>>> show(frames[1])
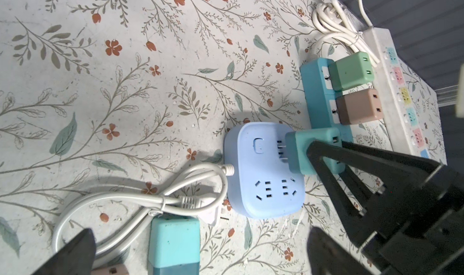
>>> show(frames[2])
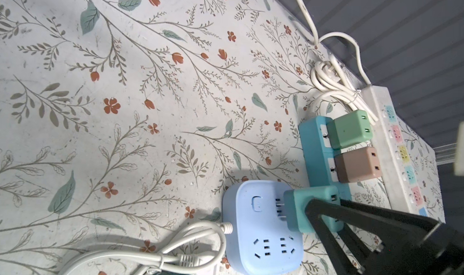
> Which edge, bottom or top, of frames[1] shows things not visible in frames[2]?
bottom
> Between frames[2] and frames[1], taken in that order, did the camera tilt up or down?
down
